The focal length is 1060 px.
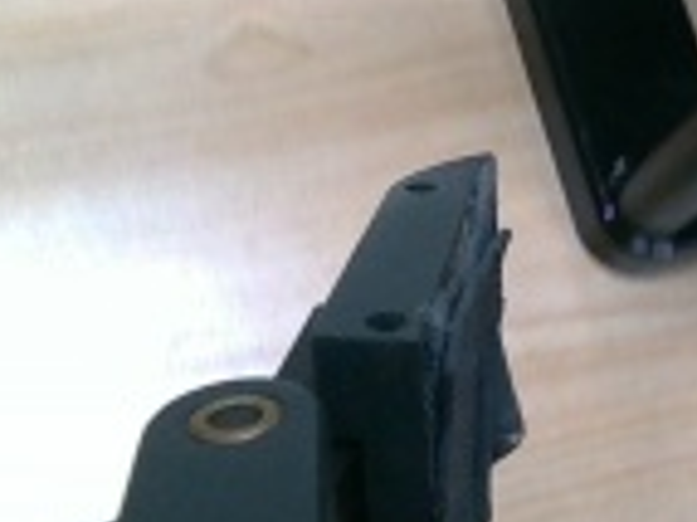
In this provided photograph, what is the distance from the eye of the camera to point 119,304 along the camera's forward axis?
0.674 feet

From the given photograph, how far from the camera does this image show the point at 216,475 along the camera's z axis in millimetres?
71

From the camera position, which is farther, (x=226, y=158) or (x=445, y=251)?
(x=226, y=158)

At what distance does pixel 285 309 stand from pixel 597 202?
0.066 m

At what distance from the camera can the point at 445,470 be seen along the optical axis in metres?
0.084

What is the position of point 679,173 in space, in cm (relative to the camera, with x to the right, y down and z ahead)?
(6.1, -1.6, 18.9)

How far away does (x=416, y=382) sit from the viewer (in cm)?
7.7

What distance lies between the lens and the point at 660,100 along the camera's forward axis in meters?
0.224

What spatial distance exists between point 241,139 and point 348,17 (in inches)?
1.45

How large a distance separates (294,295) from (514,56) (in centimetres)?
7.4

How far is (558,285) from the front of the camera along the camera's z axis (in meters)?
0.220

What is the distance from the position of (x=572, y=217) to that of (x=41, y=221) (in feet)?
0.337

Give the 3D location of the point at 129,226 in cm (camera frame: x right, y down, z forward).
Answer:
(-3.9, -0.6, 21.0)

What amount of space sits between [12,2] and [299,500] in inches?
6.93

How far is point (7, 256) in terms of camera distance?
206mm

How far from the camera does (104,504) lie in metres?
0.195

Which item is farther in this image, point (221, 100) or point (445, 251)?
point (221, 100)

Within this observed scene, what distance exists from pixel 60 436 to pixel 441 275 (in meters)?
0.128

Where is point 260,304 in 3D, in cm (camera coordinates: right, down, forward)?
(-1.5, 0.8, 20.9)

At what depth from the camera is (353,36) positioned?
23.0cm
